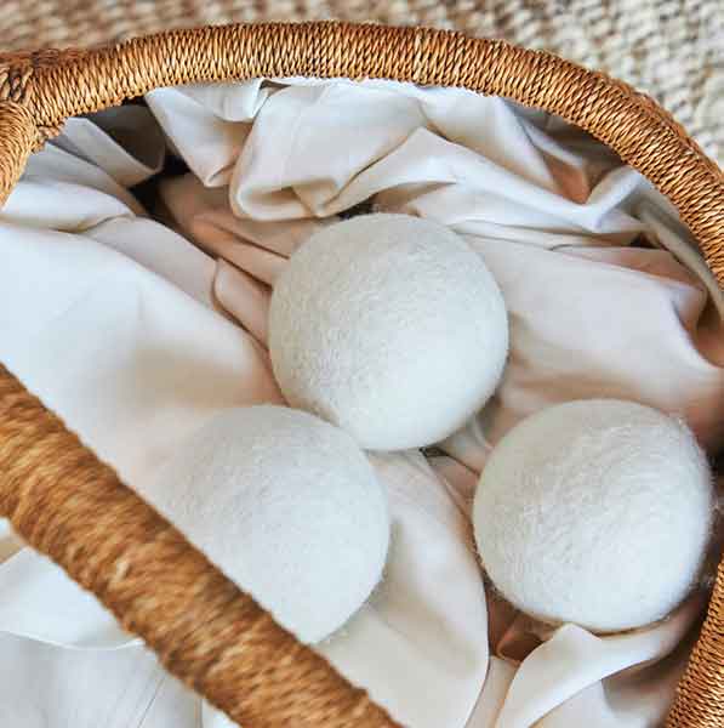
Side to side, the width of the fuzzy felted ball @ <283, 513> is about 69 mm.
